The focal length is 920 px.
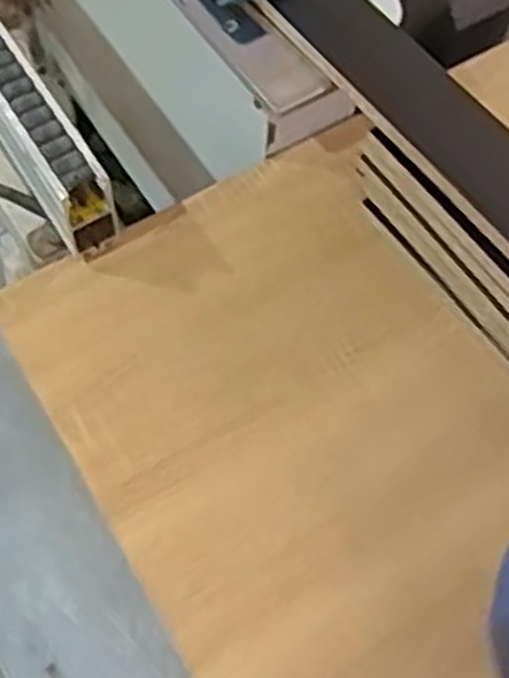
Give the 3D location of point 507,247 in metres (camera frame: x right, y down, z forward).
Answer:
(0.184, -0.067, 0.666)

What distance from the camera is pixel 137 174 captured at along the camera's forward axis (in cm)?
140.3

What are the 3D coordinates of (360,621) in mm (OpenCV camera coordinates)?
(71, 189, 649)

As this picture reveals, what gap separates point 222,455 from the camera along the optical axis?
0.700m

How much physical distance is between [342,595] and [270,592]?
0.050 meters

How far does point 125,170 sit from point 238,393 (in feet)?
2.529

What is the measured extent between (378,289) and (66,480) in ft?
0.949

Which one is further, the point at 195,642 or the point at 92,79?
the point at 92,79

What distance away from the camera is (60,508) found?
0.688 metres

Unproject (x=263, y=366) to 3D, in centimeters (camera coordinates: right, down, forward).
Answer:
(0.7, 2.0, 73.2)

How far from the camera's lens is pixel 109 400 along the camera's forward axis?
0.716 m

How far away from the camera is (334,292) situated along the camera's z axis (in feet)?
2.489

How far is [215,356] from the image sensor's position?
2.411 feet

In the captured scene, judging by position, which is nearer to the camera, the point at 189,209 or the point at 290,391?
the point at 290,391

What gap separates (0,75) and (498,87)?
1.521ft

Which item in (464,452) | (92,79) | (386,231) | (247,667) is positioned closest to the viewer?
(247,667)

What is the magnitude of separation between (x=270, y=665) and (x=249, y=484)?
0.401 feet

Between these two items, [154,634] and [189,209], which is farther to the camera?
[189,209]

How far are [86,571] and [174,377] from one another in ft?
0.509

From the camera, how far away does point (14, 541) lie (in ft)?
2.241

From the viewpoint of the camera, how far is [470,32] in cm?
96.0

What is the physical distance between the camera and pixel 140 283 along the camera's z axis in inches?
30.00

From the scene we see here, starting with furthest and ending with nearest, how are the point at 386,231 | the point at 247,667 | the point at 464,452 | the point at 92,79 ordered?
the point at 92,79 → the point at 386,231 → the point at 464,452 → the point at 247,667
